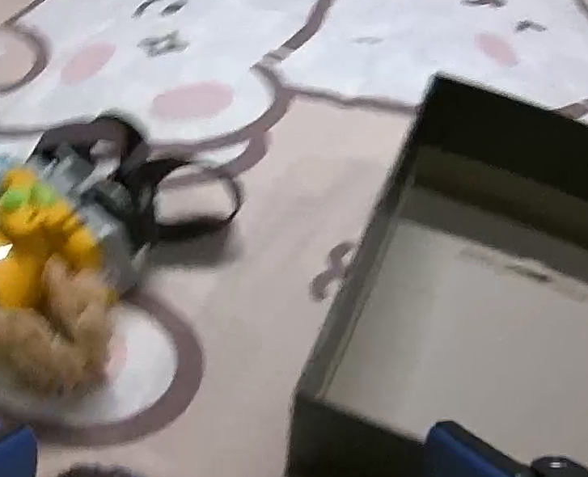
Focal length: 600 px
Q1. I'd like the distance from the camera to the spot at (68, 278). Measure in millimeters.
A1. 226 millimeters

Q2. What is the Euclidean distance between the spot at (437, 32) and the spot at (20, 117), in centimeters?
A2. 30.3 centimeters

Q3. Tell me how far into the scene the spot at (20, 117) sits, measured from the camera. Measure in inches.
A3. 14.1 inches

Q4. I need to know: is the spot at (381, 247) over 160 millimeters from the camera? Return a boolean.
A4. true

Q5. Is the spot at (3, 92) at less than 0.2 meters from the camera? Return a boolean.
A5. false

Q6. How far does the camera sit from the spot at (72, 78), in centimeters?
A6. 38.4 centimeters

